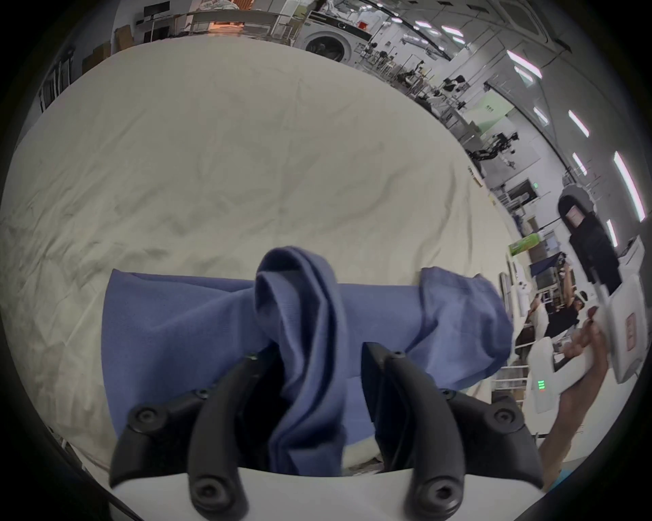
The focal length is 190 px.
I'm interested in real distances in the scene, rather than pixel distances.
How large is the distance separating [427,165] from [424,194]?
0.396 ft

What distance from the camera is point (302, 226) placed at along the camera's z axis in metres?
0.163

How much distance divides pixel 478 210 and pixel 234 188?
60.7 centimetres

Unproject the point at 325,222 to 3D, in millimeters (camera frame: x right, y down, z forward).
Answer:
(-1, -35, 175)

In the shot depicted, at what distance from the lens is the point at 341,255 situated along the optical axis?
17.0cm

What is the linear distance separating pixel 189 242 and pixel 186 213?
26 millimetres

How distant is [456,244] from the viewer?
0.935 ft

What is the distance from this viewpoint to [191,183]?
0.127 metres

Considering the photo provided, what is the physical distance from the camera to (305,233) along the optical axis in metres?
0.161

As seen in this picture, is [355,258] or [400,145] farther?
[400,145]

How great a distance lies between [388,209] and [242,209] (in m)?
0.167

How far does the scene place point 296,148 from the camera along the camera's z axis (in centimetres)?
19.2

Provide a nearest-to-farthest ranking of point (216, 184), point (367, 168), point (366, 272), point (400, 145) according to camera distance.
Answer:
point (216, 184)
point (366, 272)
point (367, 168)
point (400, 145)

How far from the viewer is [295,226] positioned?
0.523ft

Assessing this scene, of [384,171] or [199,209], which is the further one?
[384,171]

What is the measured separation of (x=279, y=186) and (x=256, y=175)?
0.024 m

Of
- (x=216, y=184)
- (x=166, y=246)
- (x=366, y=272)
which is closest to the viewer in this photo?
(x=166, y=246)

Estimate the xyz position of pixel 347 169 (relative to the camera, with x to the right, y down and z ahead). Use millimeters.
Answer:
(25, -111, 215)

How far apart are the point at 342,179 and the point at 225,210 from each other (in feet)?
0.427

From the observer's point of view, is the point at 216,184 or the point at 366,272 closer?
the point at 216,184

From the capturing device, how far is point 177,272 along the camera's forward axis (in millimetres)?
105

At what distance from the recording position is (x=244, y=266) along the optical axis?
0.129 m

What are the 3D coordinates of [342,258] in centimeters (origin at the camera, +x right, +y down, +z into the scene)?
(1.4, -0.2, 17.0)
